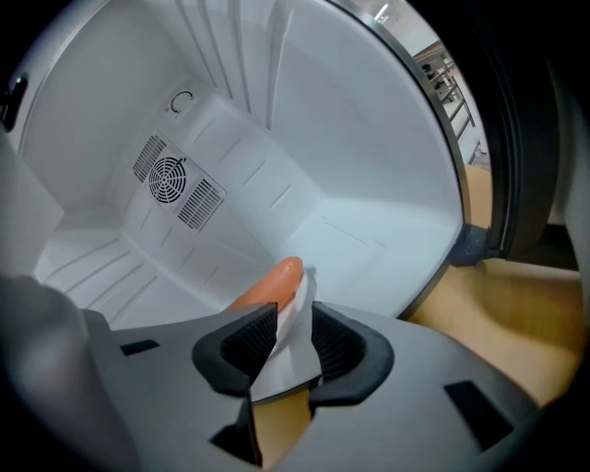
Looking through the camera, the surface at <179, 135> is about 6.8 in away.
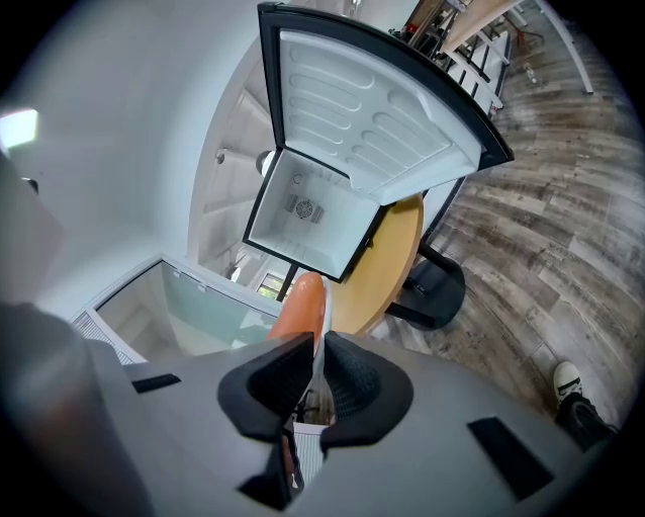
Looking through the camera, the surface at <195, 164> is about 39.1 in away.
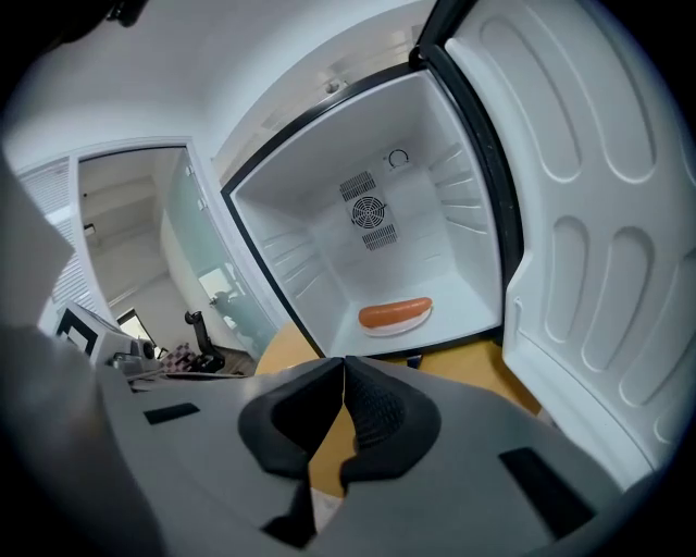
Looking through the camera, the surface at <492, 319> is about 9.3 in away.
